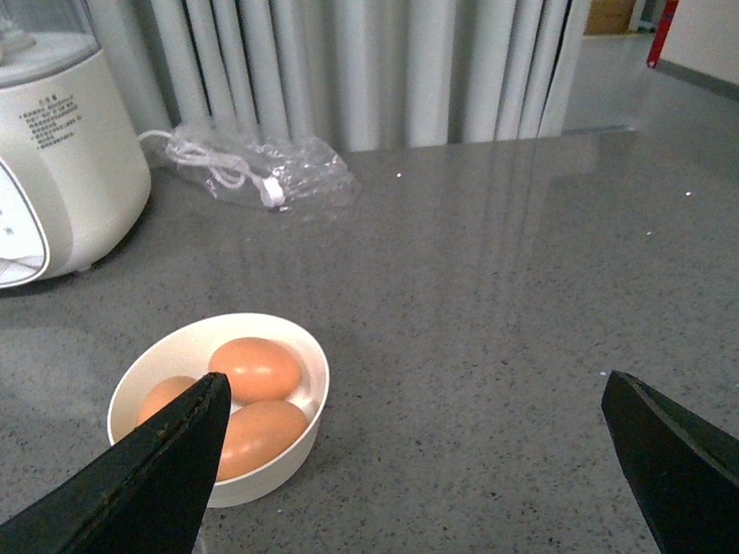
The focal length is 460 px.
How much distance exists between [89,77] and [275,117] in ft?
0.814

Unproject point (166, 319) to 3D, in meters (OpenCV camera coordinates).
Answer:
(-0.165, 0.029, 0.369)

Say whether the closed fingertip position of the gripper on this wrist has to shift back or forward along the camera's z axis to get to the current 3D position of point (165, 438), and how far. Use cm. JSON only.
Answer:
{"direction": "back", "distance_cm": 2.3}

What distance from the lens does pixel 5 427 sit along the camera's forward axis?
0.290 metres

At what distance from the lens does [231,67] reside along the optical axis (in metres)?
0.546

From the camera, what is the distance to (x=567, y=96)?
0.642 metres

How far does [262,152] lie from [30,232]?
0.735 feet

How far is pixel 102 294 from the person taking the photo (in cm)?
39.6

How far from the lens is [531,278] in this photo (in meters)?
0.402

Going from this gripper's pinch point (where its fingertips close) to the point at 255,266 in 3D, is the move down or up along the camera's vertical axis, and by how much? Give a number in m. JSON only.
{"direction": "up", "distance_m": 0.038}

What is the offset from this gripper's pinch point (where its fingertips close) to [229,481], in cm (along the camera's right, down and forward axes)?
(-7.3, 6.9, 10.9)

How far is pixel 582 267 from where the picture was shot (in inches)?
16.32

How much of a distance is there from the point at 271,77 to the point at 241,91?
41mm

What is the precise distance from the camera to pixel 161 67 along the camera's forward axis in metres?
0.551

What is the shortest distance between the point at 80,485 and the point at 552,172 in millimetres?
604

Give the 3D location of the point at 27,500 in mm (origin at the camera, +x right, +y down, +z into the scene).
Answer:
(-190, 120, 251)

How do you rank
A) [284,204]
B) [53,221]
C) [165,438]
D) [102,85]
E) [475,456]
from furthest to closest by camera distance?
[284,204], [102,85], [53,221], [475,456], [165,438]

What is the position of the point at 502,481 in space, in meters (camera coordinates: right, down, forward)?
(0.073, 0.111, 0.255)

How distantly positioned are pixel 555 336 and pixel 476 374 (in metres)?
0.076

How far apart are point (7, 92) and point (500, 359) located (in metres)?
0.390

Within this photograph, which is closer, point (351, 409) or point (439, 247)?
point (351, 409)

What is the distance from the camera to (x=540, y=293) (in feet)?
1.265

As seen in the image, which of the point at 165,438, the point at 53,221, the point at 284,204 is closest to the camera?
the point at 165,438

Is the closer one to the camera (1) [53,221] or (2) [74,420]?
(2) [74,420]

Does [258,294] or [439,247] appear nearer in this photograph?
[258,294]

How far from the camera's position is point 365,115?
619 millimetres

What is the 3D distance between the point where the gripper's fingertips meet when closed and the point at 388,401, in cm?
20.8
